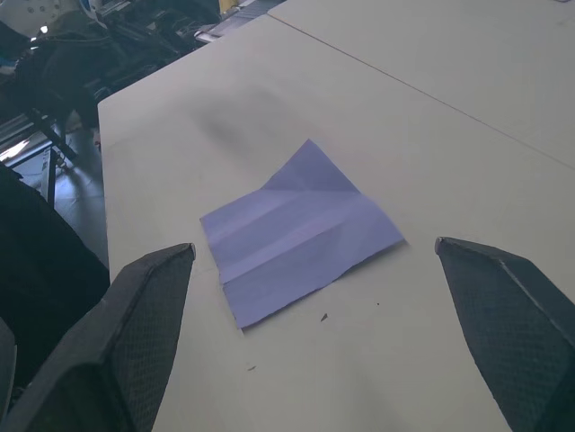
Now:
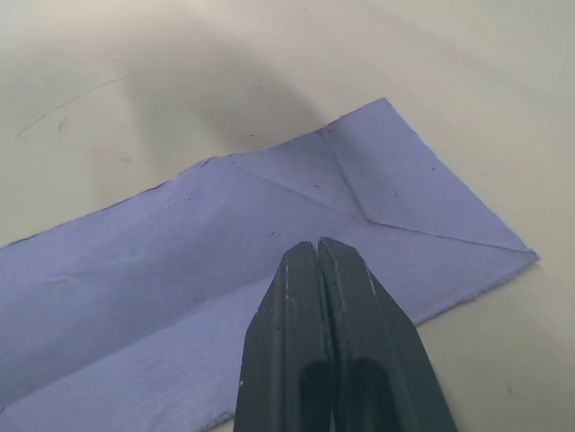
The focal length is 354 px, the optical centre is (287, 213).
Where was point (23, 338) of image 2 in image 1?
[222, 244]
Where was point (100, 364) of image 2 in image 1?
[247, 245]
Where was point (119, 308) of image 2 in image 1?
[249, 232]
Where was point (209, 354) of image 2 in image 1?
[279, 237]
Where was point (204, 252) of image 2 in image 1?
[272, 213]
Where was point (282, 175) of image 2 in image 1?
[296, 186]
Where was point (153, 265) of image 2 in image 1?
[257, 219]
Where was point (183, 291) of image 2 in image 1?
[268, 224]
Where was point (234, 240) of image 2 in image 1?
[282, 208]
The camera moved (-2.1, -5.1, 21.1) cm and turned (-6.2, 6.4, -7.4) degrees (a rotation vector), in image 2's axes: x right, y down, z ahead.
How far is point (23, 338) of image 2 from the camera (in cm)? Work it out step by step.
In image 1: (222, 244)
Lens distortion: small
With the camera's turn undone = (222, 244) rotated by (6.2, -6.4, 7.4) degrees = (179, 195)
Disparity in x = 179 - 23 = 156 px
Pixels from centre = 179 - 287 = -108 px
Depth = (focal length * move right - pixels from centre * move ahead) / disparity = (354 * (-2.1) - (-108) * 21.1) / 156 = (-743.4 - (-2278.8)) / 156 = 1535.4 / 156 = 9.8 cm
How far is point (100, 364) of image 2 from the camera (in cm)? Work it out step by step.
In image 1: (247, 245)
Lens distortion: small
With the camera's turn undone = (247, 245) rotated by (6.2, -6.4, 7.4) degrees = (205, 199)
Disparity in y = 199 - 364 = -165 px
Pixels from centre = 199 - 213 = -14 px
Depth = (focal length * move down - pixels from centre * move ahead) / disparity = (354 * (-5.1) - (-14) * 21.1) / (-165) = (-1805.4 - (-295.4)) / (-165) = -1510 / (-165) = 9.2 cm
